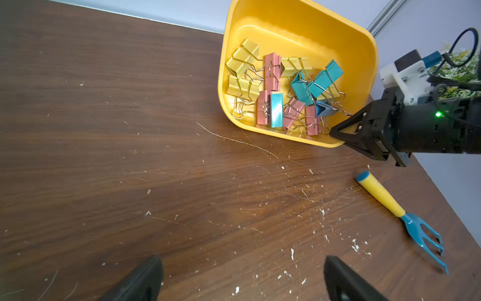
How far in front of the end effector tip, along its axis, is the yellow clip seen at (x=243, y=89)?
22.1 centimeters

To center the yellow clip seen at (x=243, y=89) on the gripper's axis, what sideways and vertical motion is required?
right by 0.4 centimeters, up by 6.3 centimeters

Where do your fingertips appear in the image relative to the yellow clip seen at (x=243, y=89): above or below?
below

